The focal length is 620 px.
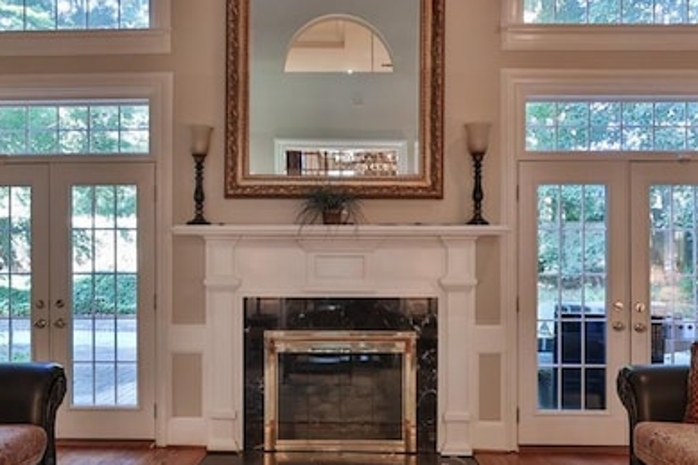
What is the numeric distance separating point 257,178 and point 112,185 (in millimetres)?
1070

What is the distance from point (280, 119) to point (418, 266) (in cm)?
143

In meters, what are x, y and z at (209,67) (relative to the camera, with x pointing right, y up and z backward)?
(-1.01, 1.18, -4.46)

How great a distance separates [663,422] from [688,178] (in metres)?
2.10

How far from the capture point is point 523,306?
14.6ft

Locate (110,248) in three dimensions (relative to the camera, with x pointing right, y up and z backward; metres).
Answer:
(-1.74, -0.12, -4.43)

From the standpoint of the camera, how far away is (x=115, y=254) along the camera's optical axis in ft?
14.5

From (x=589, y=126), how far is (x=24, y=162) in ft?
13.5

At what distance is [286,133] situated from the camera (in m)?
4.43

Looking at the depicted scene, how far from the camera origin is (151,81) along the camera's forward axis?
445 cm

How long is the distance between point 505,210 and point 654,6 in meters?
1.85

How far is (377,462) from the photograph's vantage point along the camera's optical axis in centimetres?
398

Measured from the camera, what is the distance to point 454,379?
4266mm

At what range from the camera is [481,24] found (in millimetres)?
4521

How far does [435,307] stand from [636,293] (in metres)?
1.46

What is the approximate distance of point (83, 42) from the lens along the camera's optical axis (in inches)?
176

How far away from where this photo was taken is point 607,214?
452 centimetres

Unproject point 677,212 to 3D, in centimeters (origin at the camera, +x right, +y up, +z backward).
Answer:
(233, 13, -454)
